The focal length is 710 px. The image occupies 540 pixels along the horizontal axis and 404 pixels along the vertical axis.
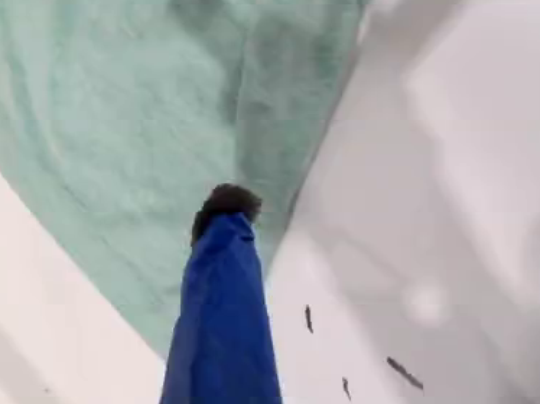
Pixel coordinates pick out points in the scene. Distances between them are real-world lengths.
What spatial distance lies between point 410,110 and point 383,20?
0.032 meters

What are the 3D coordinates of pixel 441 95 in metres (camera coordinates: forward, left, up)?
(0.253, -0.058, 0.036)

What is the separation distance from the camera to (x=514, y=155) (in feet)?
0.816

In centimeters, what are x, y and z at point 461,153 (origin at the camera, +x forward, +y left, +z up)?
(25.5, -6.5, 1.6)

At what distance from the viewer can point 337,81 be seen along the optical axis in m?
0.265

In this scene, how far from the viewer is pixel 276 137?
0.281 m

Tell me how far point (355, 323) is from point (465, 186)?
69 mm

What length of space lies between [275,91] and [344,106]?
0.027m

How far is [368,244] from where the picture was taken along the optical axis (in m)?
0.276

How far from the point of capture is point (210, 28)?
27.7cm

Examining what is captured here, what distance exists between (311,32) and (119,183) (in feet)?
0.365

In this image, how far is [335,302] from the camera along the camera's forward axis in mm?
287

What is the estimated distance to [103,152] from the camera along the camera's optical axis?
12.37 inches

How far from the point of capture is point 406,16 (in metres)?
0.251
